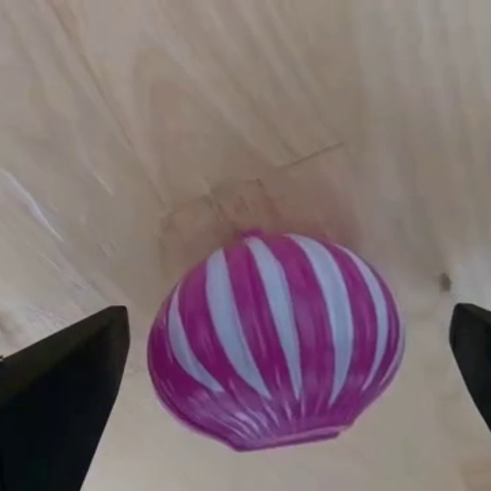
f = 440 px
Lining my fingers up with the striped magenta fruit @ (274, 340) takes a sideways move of 0.2 inches left.
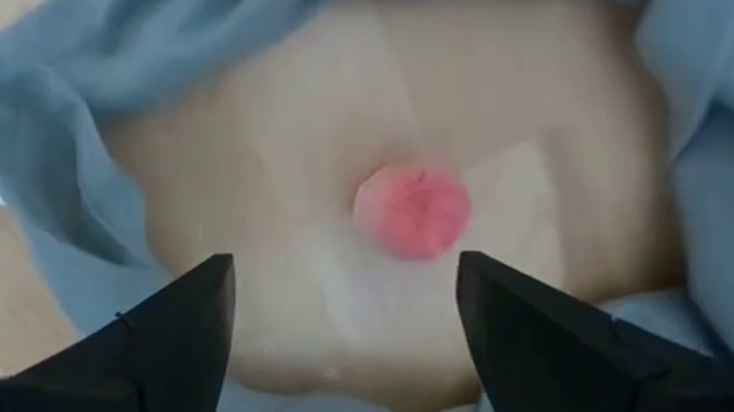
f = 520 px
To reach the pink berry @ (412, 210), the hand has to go right.
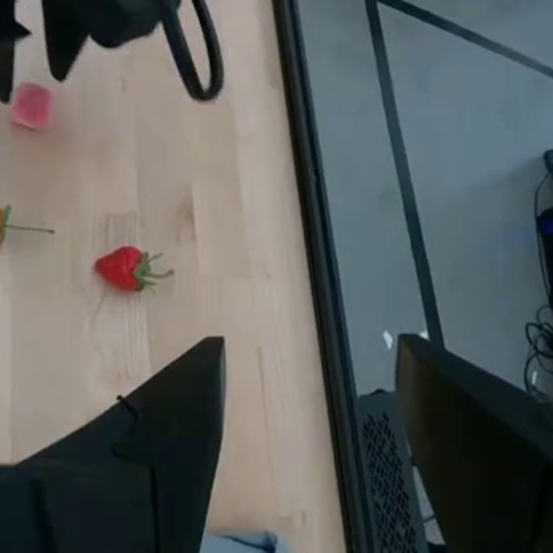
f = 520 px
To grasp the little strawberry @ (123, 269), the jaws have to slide left.
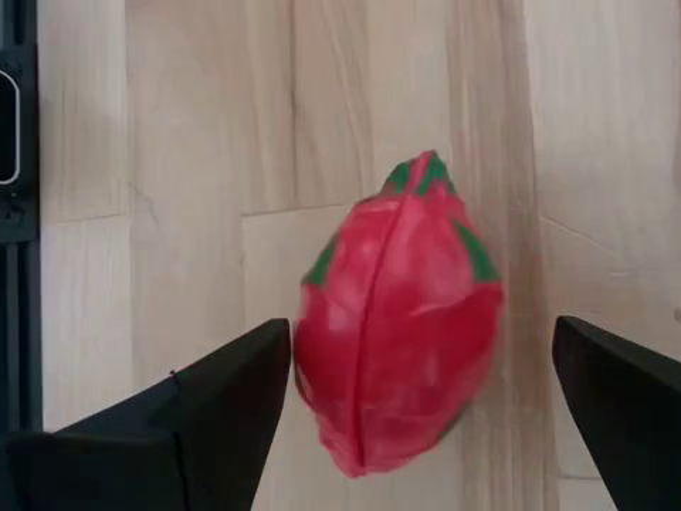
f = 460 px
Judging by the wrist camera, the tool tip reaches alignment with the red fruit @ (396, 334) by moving up.
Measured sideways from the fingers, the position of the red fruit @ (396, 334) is 0.3 inches left.
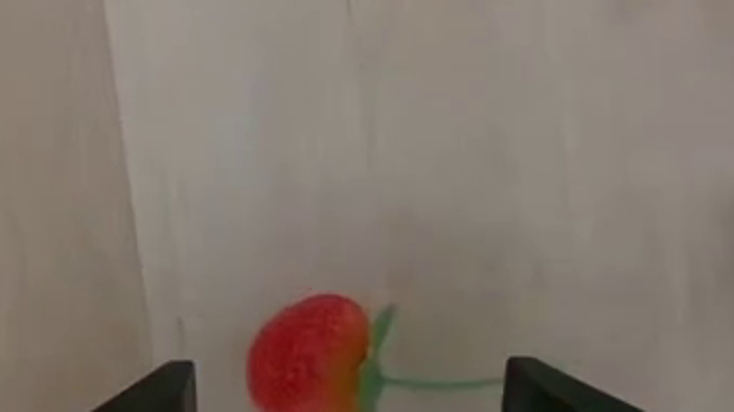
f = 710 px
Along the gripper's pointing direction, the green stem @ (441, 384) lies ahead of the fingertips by 0.9 inches.
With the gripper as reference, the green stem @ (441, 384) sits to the right.
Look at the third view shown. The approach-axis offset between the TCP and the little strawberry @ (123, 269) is 9.8 inches.
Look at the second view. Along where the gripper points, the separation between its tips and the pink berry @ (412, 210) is 1.3 inches.
